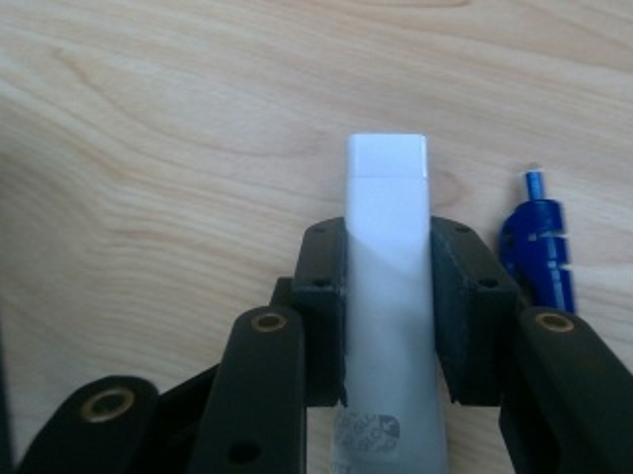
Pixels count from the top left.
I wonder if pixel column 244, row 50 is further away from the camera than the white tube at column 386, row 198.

Yep

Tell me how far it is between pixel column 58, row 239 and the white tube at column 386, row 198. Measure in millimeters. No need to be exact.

Around 96 mm

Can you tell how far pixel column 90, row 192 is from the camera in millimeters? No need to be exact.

Around 131 mm

